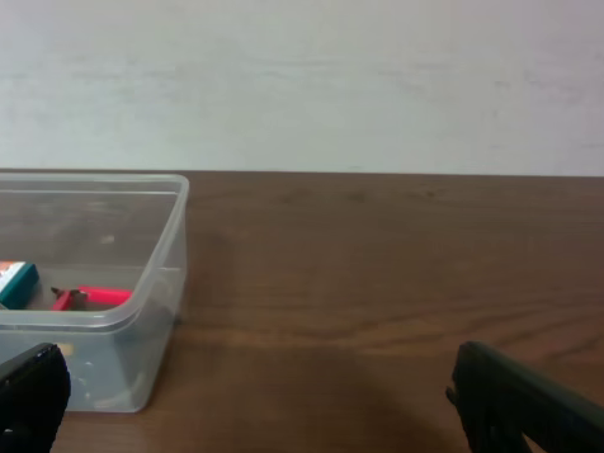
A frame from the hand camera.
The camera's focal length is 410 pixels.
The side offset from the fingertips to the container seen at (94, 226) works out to 0.159 m to the left.
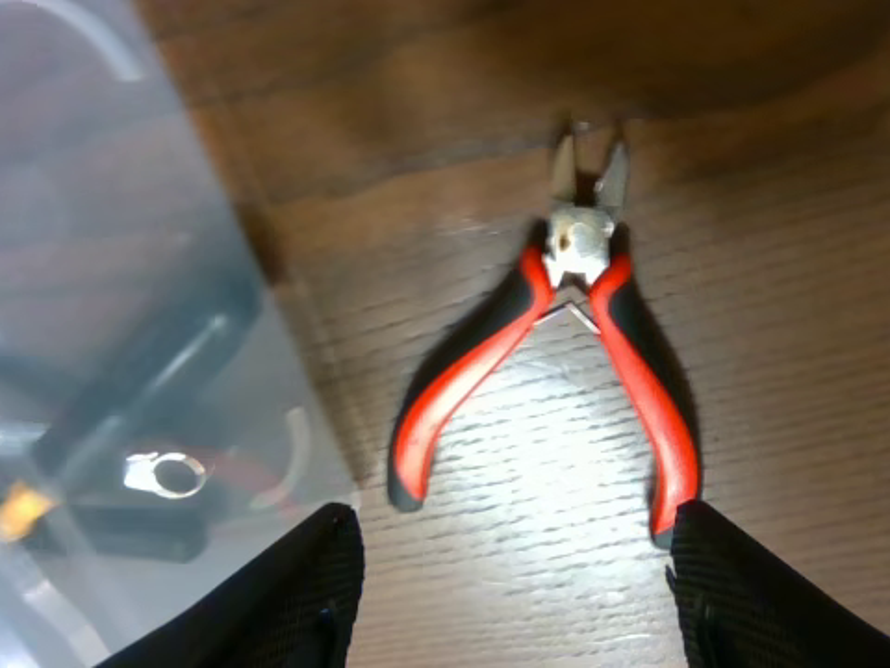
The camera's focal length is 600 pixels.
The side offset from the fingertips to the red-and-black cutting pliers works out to 0.015 m to the right.
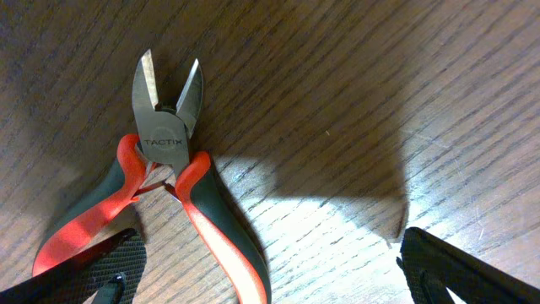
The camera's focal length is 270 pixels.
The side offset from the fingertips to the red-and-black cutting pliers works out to 0.026 m to the left.
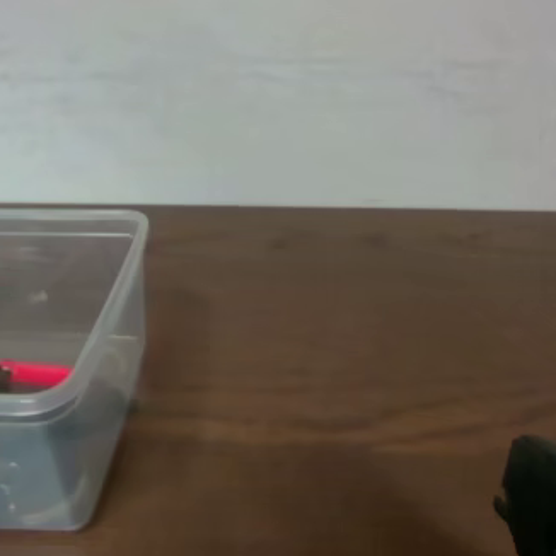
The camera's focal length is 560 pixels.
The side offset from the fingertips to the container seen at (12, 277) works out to 0.164 m to the left.
